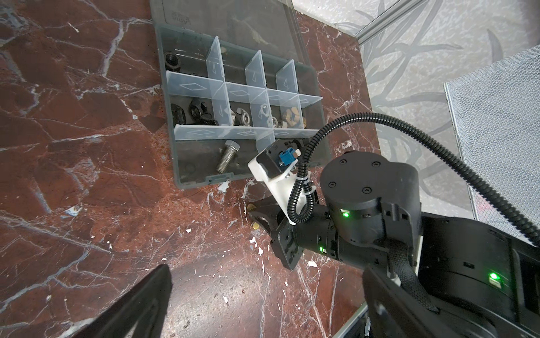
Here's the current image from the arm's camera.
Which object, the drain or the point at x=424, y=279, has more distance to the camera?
I can't spot any drain.

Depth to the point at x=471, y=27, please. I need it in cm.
approximately 48.0 centimeters

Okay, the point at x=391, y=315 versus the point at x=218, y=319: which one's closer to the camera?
the point at x=391, y=315

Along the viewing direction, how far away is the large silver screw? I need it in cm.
approximately 29.7 centimeters

